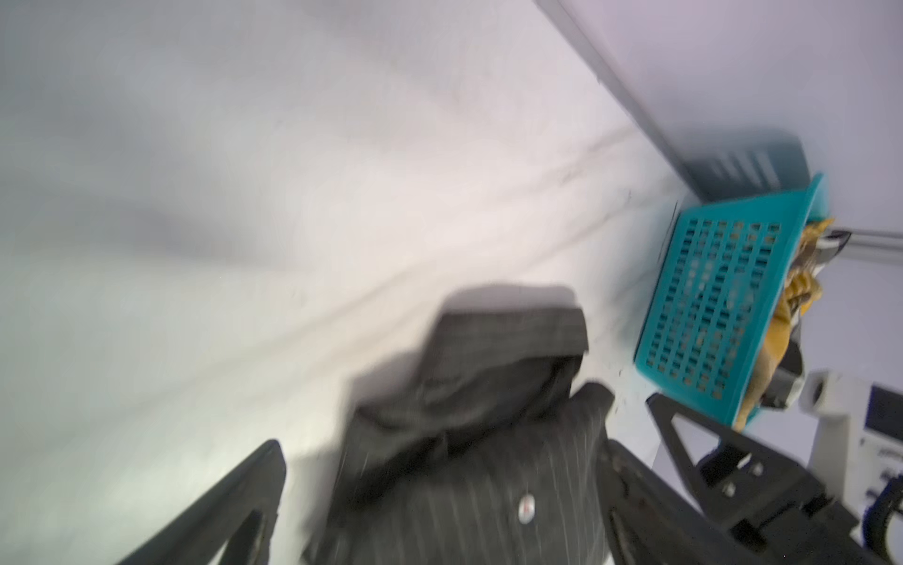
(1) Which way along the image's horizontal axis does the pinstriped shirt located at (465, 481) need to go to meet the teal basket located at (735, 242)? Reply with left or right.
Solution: right
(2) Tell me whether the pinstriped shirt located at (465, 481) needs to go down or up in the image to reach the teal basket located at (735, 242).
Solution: up
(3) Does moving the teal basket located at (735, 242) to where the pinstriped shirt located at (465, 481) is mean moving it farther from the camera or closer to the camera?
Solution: closer
